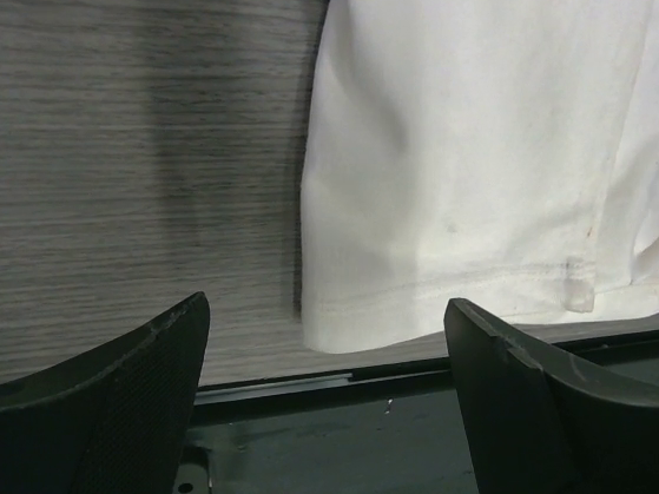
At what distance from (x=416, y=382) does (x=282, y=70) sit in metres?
0.154

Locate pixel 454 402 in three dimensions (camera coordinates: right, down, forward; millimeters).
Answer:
(63, 78, 230)

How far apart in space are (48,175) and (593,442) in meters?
0.153

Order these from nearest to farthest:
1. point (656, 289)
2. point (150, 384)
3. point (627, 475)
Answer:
point (627, 475) < point (150, 384) < point (656, 289)

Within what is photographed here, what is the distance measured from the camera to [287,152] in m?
0.156

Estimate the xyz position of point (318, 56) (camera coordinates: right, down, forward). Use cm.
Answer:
(-0.3, -5.9, 14.4)

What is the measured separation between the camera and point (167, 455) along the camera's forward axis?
0.111 metres

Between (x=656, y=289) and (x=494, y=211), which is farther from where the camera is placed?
(x=656, y=289)

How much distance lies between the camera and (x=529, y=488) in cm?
8.6

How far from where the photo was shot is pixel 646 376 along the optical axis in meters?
0.260

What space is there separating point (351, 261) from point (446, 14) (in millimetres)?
84

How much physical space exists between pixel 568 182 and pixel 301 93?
0.106 m

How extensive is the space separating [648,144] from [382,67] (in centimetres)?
11.4

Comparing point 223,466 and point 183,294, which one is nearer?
point 183,294

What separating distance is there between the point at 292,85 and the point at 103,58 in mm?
55

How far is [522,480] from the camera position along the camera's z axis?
8.9 cm

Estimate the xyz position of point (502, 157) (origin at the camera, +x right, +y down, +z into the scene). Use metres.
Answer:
(0.063, -0.033, 0.168)

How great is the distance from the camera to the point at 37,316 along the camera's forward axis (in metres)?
0.159

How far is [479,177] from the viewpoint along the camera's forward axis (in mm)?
168

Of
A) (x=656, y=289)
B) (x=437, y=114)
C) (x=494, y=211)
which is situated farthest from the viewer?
(x=656, y=289)

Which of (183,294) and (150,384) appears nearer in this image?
(150,384)

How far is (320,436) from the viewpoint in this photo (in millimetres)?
218

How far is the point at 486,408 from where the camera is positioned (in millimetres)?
109
